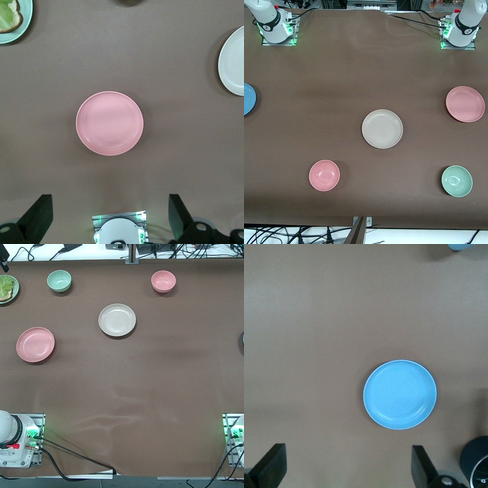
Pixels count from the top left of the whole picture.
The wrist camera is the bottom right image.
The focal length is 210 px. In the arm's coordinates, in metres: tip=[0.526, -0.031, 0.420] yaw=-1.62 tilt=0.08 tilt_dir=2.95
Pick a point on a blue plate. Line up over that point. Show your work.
Blue plate: pixel (400, 394)
Where the gripper would land: (361, 363)
Offset right in the image ≈ 0.108 m
Offset up in the image ≈ -0.087 m
Image right, in the arm's axes = (cos(yaw), sin(yaw)) = (cos(-1.62), sin(-1.62)) = (-0.049, -0.999)
Image up, in the arm's axes = (-sin(yaw), cos(yaw)) = (0.999, -0.049)
Move = offset right × image right + offset up × image up = 0.108 × (-0.049, -0.999) + (-0.087) × (0.999, -0.049) = (-0.092, -0.104) m
Target = tip + move = (0.526, -0.031) + (-0.092, -0.104) = (0.434, -0.135) m
Distance to move = √((-0.092)² + (-0.104)²) = 0.139 m
Already lined up (within 0.02 m)? 0.139 ≥ 0.02, so no
